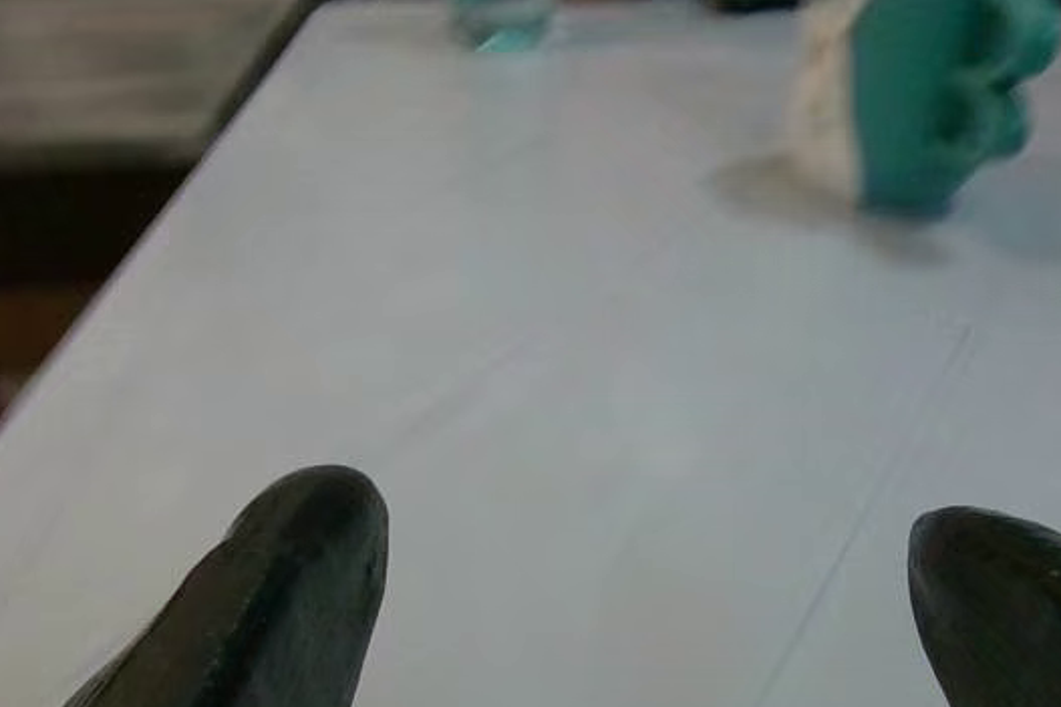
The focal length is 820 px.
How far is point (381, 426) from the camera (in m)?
0.210
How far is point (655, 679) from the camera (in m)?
0.152
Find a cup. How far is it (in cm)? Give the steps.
Location: (929, 87)
Endpoints: (790, 103), (1025, 103)
Apparent span = 1025 − 790 = 235 px
Actual span ≈ 8.2 cm
Distance from the camera = focal length × actual span / apparent span = 820 × 8.2 / 235 = 28.6 cm
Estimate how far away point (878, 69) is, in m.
0.272
